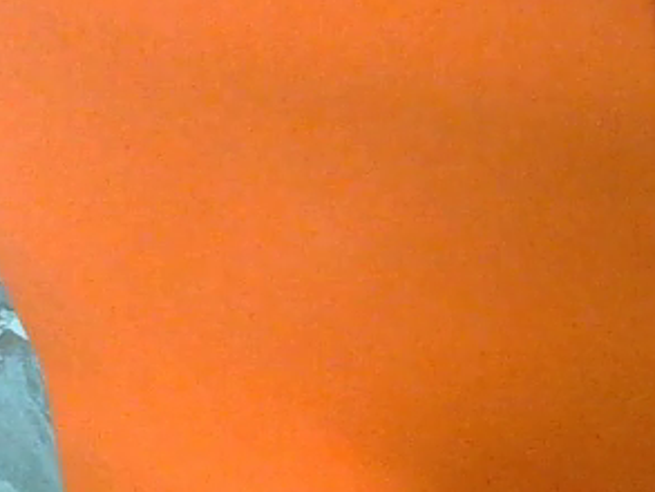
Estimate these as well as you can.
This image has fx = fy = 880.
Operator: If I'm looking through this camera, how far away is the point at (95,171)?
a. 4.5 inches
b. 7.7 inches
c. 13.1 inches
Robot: a
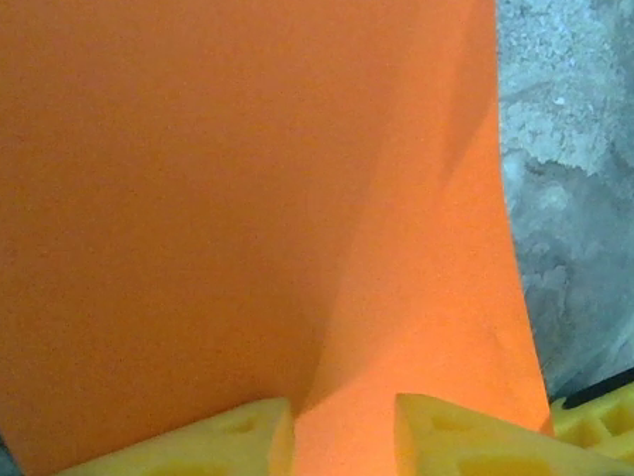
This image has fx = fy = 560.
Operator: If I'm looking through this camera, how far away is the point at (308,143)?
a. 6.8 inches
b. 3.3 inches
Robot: b
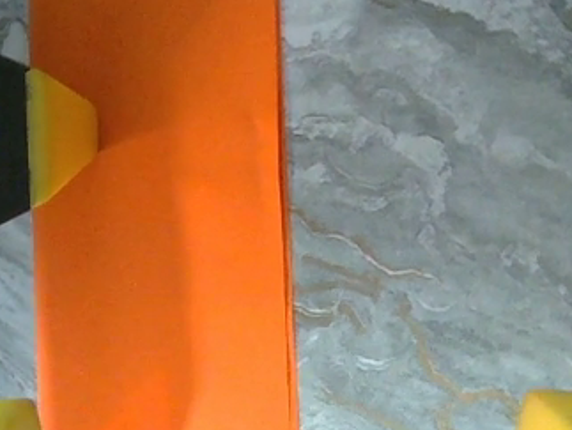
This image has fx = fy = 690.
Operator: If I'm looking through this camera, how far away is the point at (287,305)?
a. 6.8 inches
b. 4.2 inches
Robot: a
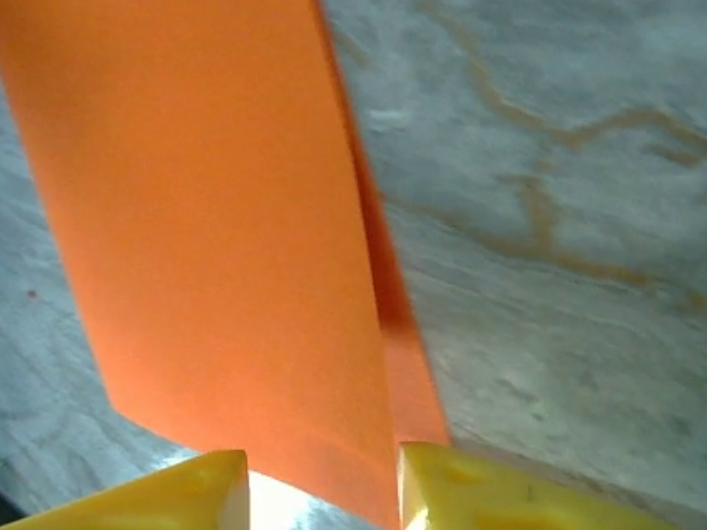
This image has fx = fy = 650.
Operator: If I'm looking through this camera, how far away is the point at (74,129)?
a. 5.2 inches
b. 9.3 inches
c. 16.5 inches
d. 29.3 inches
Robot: a
